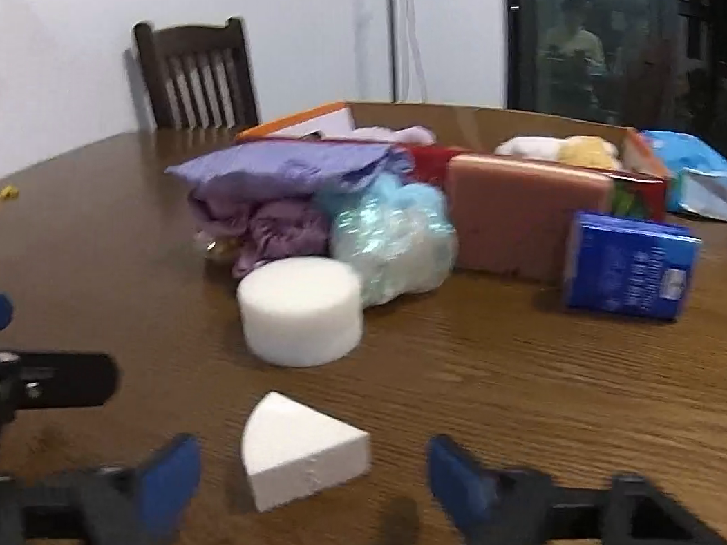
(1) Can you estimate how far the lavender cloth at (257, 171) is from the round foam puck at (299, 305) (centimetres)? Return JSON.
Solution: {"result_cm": 10.3}
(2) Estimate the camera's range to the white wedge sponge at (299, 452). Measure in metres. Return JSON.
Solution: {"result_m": 0.166}
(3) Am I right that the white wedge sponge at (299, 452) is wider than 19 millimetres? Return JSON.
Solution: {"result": true}
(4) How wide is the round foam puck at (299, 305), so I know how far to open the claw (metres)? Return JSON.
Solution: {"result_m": 0.056}
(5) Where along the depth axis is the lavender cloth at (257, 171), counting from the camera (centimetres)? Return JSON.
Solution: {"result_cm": 28.9}
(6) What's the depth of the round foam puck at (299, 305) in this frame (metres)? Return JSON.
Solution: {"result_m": 0.229}
